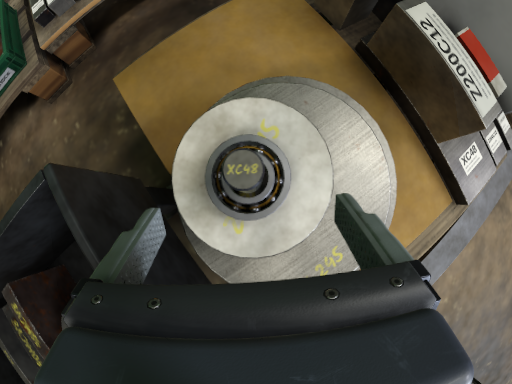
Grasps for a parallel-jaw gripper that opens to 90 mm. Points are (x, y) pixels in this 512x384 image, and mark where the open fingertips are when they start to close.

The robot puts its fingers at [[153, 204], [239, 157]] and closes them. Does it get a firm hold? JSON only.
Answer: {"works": false, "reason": "blocked"}

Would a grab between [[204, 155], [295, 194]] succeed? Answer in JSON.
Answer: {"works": true}

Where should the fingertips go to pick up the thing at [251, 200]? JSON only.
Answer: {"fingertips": [[198, 190], [298, 166]]}

